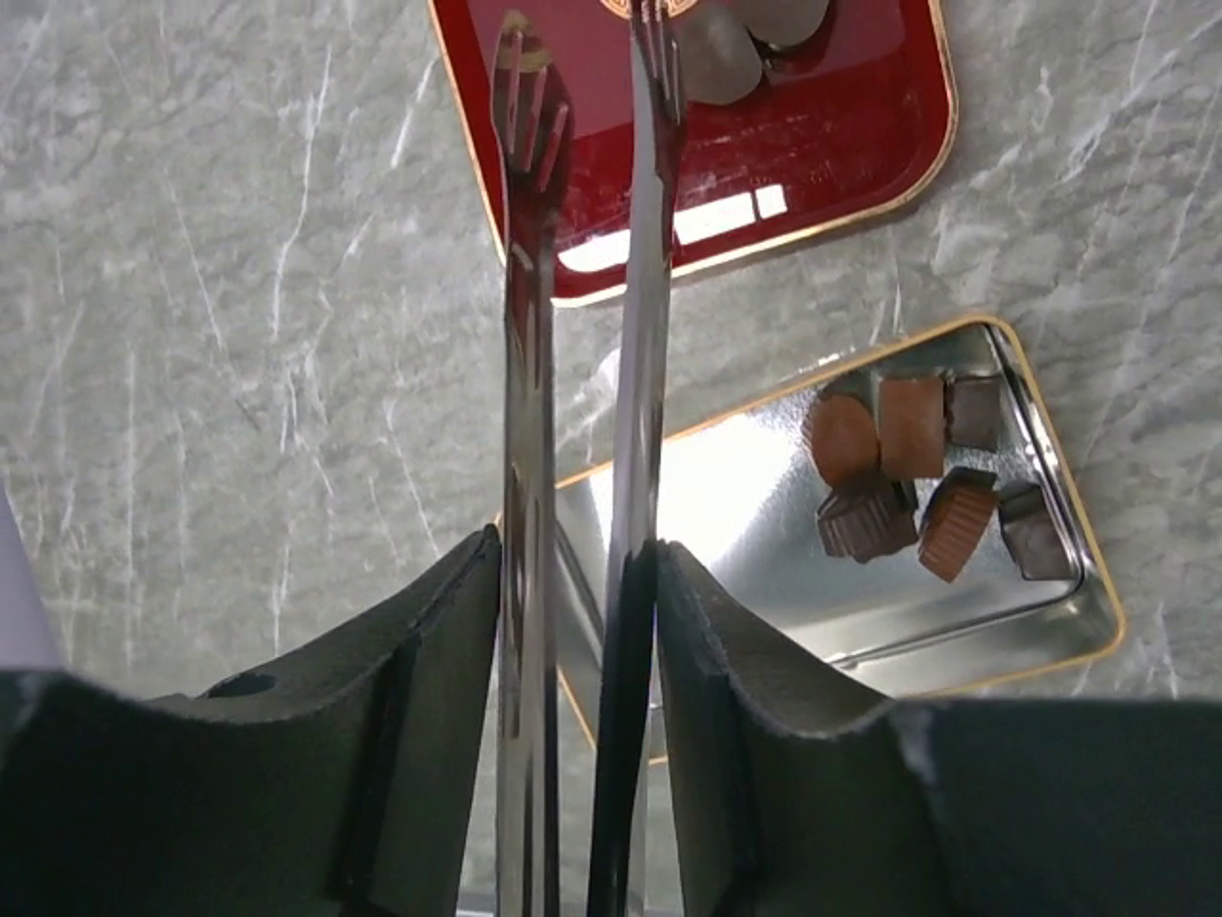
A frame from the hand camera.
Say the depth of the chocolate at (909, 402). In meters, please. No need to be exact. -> 0.26 m.
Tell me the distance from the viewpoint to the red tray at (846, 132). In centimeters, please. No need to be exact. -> 26 cm.
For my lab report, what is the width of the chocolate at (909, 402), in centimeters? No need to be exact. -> 2 cm.
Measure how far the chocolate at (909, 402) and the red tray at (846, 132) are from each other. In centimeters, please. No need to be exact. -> 10 cm.
